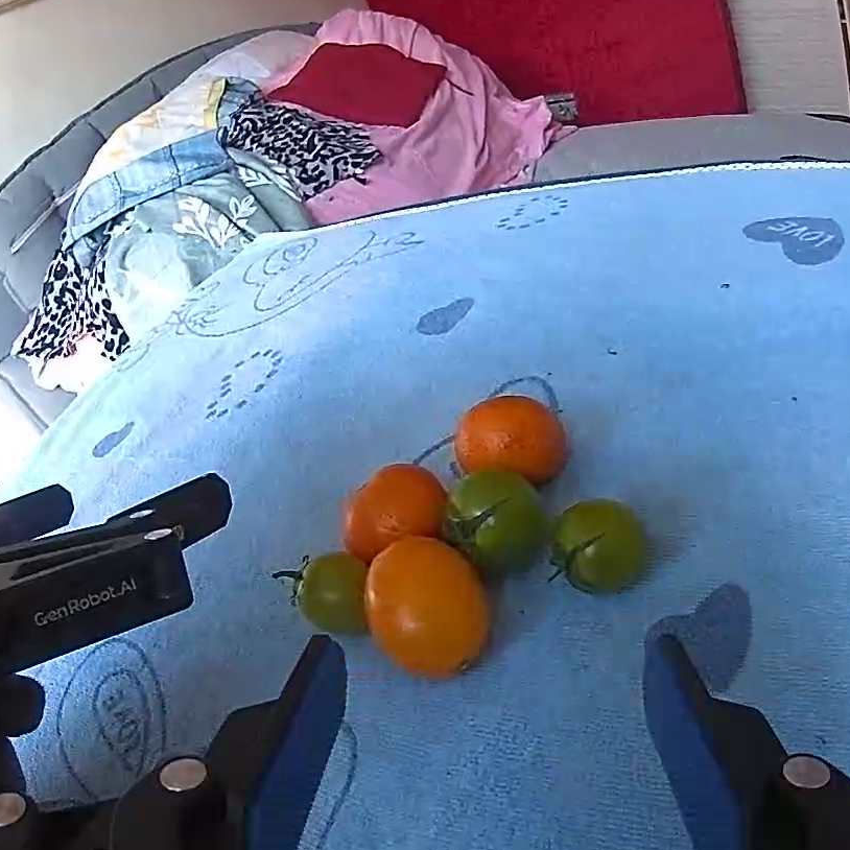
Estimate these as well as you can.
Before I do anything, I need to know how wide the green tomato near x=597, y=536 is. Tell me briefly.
Best guess: 2.9 cm.
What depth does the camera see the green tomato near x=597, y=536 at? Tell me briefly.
Roughly 18.6 cm from the viewpoint.
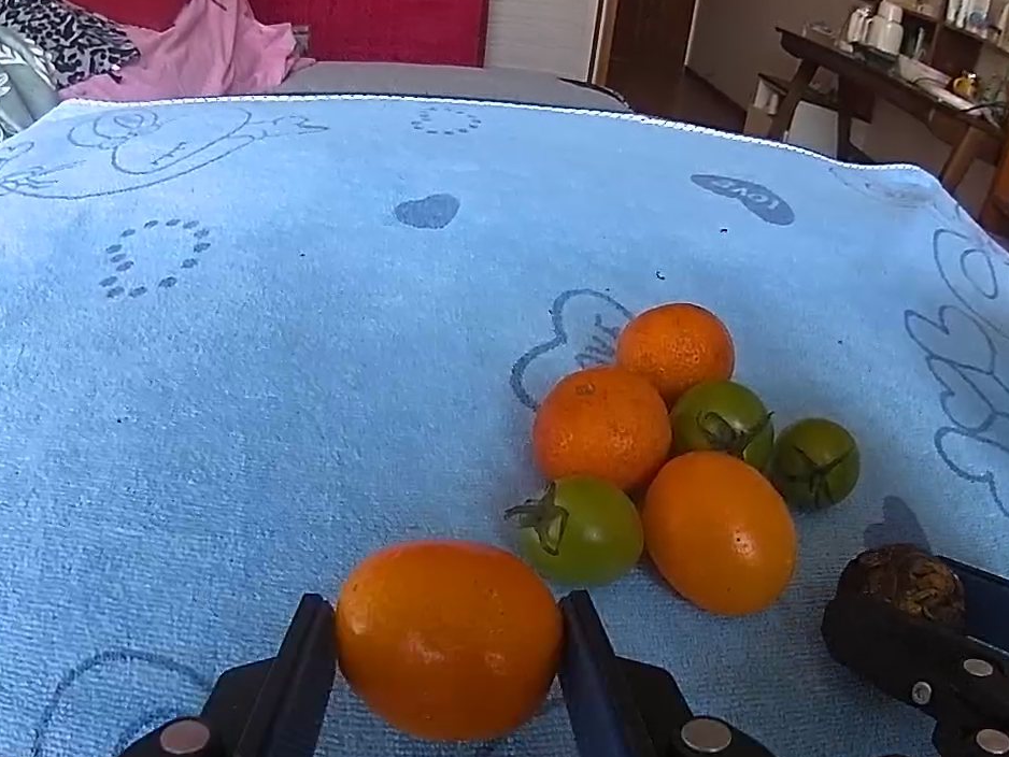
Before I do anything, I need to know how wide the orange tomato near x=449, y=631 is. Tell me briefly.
Best guess: 3.8 cm.
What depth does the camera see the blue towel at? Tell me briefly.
Roughly 21.4 cm from the viewpoint.
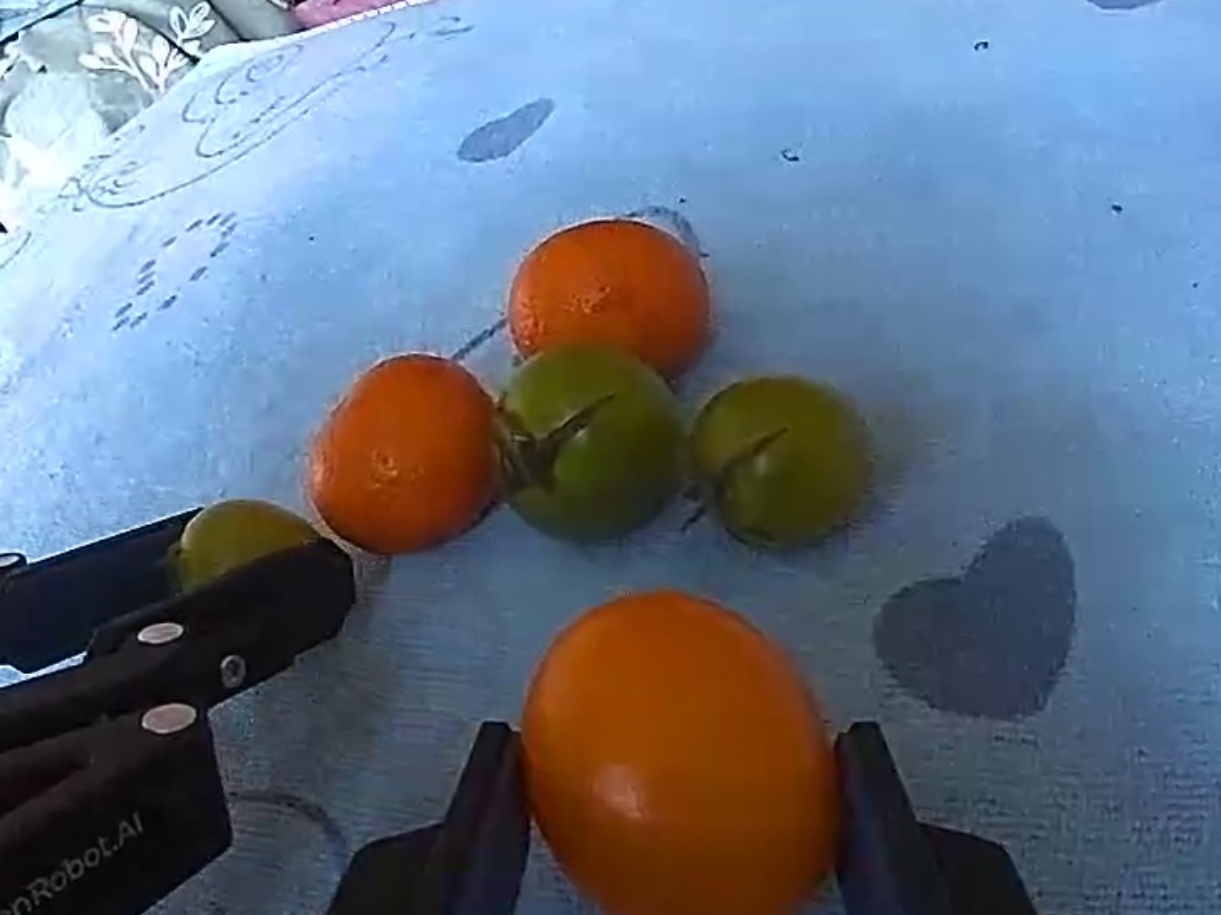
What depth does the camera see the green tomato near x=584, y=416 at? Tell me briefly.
Roughly 16.9 cm from the viewpoint.
